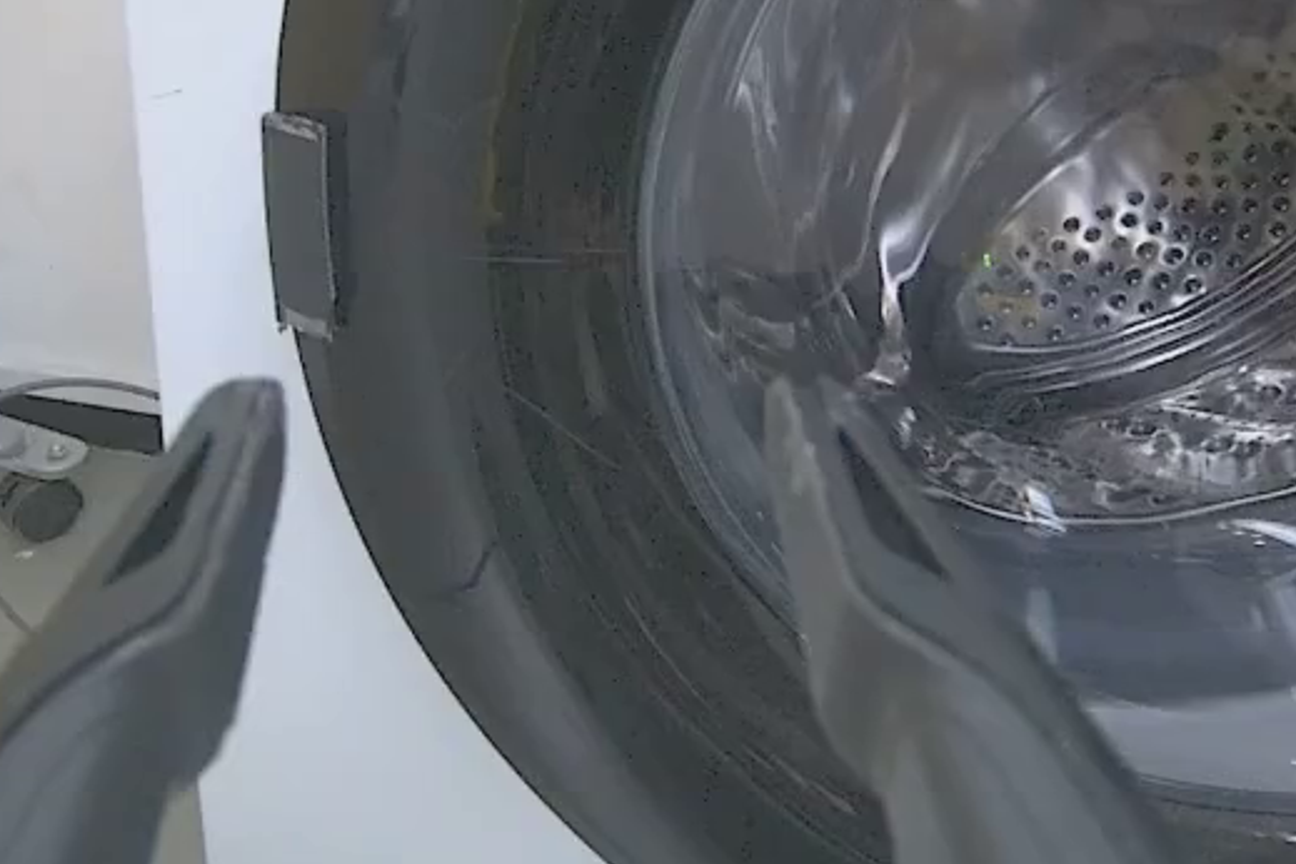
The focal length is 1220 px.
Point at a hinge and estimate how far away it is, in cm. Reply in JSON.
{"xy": [303, 218], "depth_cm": 32.2}
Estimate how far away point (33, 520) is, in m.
0.97
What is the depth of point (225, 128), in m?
0.35
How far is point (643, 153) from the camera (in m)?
0.35
